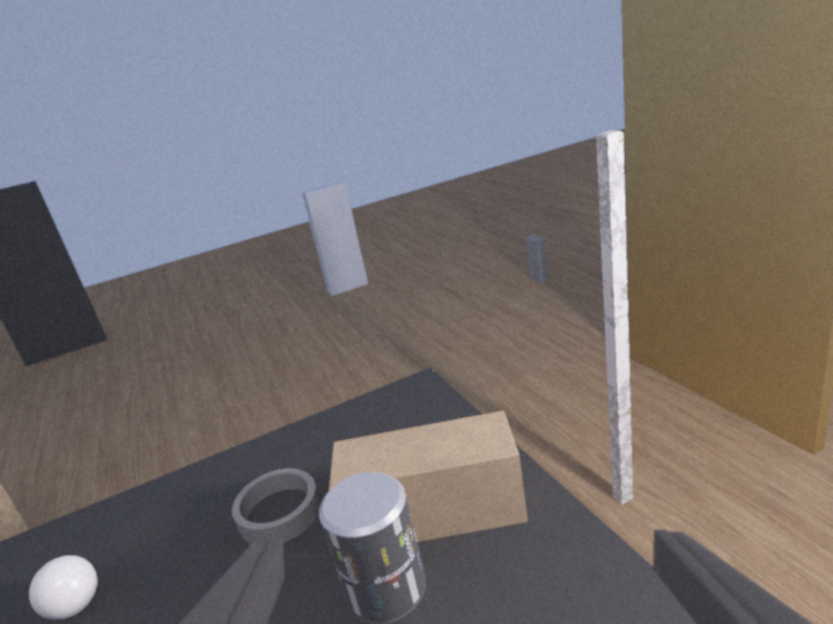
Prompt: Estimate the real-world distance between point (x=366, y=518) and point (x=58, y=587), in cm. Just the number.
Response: 31.8

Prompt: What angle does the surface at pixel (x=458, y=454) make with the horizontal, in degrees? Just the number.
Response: 0

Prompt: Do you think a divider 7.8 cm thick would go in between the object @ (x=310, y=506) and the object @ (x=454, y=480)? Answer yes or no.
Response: No

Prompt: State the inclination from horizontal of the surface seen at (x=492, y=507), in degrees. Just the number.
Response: 90

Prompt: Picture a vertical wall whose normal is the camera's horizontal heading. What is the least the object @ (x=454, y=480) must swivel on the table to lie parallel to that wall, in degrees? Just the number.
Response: 4

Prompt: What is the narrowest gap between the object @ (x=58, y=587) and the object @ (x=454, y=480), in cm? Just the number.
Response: 24.9

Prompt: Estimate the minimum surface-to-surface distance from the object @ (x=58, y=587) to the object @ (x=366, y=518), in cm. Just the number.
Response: 25.3

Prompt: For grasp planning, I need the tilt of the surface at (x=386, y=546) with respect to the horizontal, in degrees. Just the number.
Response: 90

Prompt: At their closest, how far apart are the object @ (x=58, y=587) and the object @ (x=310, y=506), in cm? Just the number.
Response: 13.7

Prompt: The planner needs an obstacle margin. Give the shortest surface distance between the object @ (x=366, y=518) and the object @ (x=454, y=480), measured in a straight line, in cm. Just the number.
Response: 1.2

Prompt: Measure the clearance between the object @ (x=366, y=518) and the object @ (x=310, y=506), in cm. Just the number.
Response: 9.0

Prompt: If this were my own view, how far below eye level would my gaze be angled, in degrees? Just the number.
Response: 25

